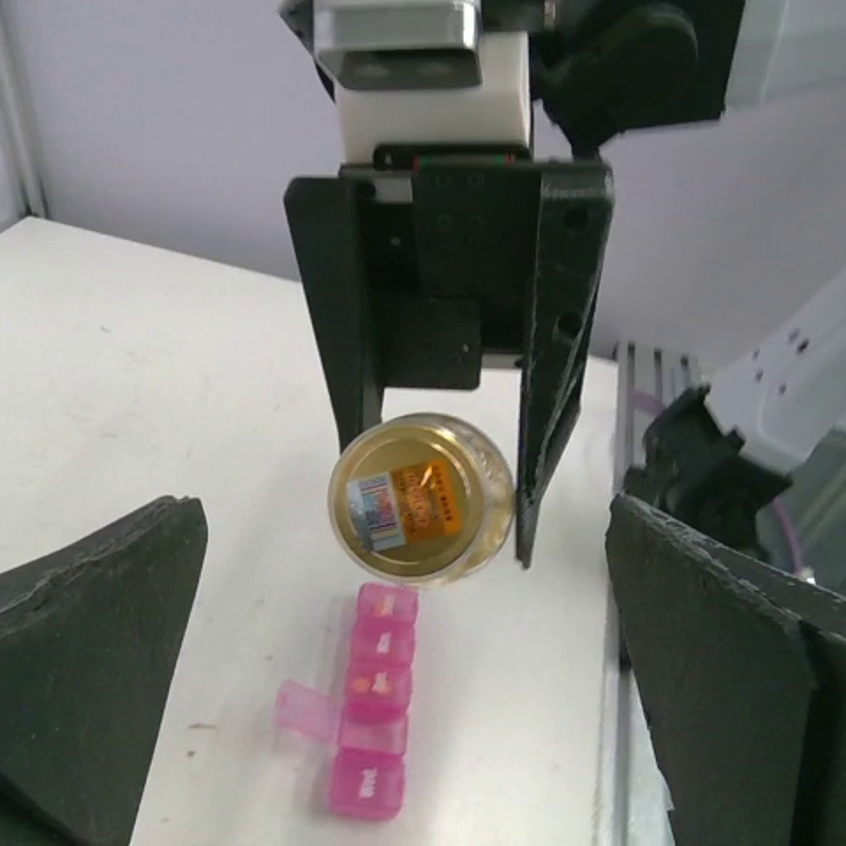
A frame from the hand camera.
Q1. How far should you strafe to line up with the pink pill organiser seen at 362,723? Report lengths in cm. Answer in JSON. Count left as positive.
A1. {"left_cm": 2.3}

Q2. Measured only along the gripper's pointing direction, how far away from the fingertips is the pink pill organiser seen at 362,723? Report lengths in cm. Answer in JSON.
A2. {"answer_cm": 4.3}

